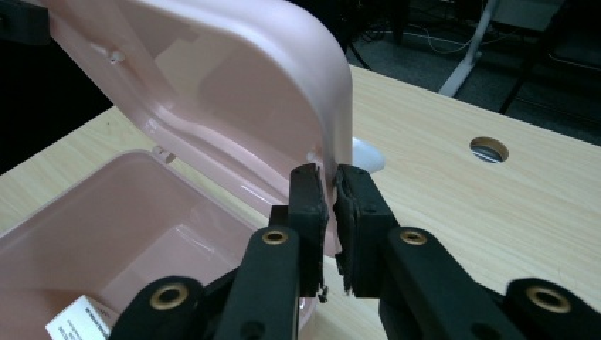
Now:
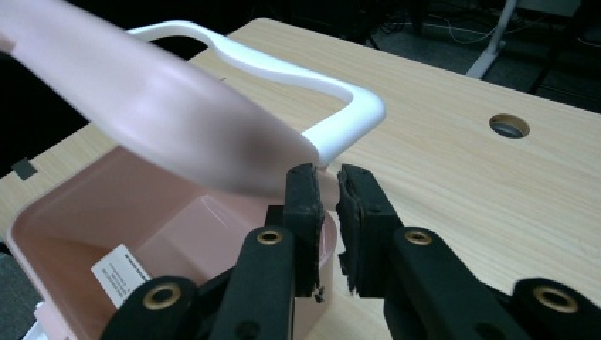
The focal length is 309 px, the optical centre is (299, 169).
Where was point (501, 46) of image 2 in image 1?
[477, 56]
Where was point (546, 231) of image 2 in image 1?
[526, 261]
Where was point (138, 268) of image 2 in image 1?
[100, 325]
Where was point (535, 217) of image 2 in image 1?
[515, 246]
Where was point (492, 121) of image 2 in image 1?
[472, 143]
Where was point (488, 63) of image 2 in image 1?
[465, 73]
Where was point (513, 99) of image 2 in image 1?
[492, 122]
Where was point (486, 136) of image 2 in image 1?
[467, 160]
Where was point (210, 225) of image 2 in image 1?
[185, 259]
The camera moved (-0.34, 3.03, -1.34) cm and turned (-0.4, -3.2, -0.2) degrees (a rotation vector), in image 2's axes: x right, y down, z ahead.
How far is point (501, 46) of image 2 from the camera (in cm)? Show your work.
Same point in image 1: (477, 56)
Lens distortion: small
Without the rotation = (477, 56) rotated by (0.4, 3.2, 0.2) degrees = (502, 50)
Disparity in y = 50 − 46 = 4 px, too small to triangulate
Depth ≈ 155.5 cm
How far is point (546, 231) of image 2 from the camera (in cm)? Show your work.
Same point in image 1: (526, 261)
Lens distortion: small
Without the rotation = (526, 261) rotated by (0.4, 3.2, 0.2) degrees = (553, 264)
Disparity in y = 264 − 231 = 33 px
Pixels from centre = 264 − 169 = 95 px
Depth = (focal length × move down − pixels from centre × move ahead) ÷ disparity = (309 × 3.03 − 95 × (-1.34)) ÷ 33 = (936.27 − (-127.3)) ÷ 33 = 1063.57 ÷ 33 = 32.2 cm
